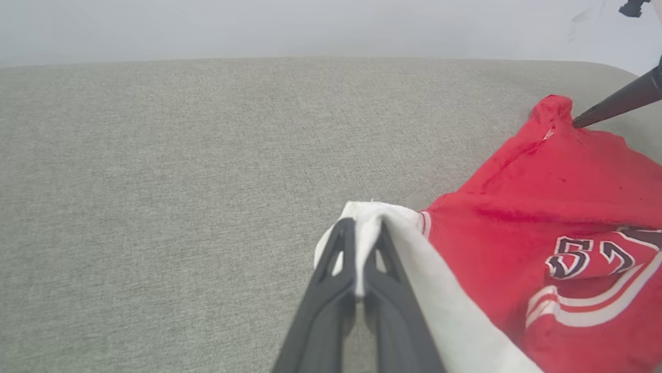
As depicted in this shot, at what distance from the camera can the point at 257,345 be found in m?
0.183

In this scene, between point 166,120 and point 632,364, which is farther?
point 166,120

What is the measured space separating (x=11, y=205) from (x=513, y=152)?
37.2cm

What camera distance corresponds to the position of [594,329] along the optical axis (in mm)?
196

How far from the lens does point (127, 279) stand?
0.202 meters

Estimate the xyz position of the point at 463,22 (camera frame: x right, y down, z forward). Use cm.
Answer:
(25.3, -31.6, 65.9)

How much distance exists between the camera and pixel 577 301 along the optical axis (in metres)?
0.205

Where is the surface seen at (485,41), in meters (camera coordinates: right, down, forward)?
(0.316, -0.299, 0.699)

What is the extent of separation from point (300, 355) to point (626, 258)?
24.8cm

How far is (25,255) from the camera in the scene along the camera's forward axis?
0.685ft

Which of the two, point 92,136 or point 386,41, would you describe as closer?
point 92,136

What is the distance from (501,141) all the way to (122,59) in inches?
22.03

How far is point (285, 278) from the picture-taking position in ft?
0.685

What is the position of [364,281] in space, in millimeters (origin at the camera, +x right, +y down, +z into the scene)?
(7, 21, 76)

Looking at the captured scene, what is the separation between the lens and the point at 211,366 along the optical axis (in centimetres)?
17.5

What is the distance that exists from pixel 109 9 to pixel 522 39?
2.441 ft

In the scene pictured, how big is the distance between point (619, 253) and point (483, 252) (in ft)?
0.291

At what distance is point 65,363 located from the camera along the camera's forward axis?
172mm

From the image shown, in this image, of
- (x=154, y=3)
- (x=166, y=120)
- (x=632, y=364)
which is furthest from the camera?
(x=154, y=3)

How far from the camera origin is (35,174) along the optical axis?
0.253 meters

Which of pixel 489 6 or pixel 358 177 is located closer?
pixel 358 177

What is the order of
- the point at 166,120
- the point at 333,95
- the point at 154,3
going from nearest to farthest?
1. the point at 166,120
2. the point at 333,95
3. the point at 154,3

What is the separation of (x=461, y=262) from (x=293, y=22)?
0.507m
